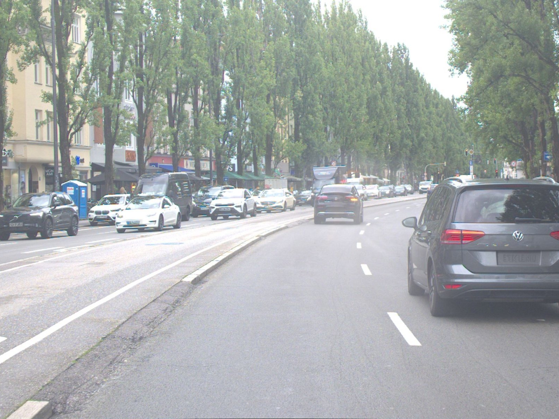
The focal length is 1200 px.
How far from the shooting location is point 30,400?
26.2 ft

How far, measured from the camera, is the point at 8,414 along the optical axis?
7472mm

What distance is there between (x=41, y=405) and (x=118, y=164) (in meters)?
69.9

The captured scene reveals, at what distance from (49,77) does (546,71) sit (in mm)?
35655

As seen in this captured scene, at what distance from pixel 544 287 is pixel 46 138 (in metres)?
67.1

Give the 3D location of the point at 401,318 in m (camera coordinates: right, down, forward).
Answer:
(1.41, 1.26, 13.90)

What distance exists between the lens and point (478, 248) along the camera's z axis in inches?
515

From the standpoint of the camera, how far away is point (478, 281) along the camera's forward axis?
13.1 metres

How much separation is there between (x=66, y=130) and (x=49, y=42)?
559 centimetres

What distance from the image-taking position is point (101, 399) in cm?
852

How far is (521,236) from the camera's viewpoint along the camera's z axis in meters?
13.0

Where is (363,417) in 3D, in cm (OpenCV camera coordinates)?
(57, 140, 814)

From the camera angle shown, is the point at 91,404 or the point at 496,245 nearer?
the point at 91,404

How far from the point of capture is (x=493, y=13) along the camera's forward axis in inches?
1924

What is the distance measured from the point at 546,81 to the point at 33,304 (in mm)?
40245

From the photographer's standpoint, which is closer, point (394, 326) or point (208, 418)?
point (208, 418)

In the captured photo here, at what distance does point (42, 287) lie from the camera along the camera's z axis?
17004mm

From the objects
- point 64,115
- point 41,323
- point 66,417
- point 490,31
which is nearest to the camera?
point 66,417

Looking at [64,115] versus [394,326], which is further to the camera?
[64,115]

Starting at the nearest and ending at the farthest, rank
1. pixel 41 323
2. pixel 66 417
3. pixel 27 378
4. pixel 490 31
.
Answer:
pixel 66 417 → pixel 27 378 → pixel 41 323 → pixel 490 31

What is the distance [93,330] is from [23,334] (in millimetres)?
677

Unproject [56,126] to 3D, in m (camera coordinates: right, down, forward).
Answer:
(-14.76, -5.45, 79.21)

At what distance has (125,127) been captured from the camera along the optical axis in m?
78.5
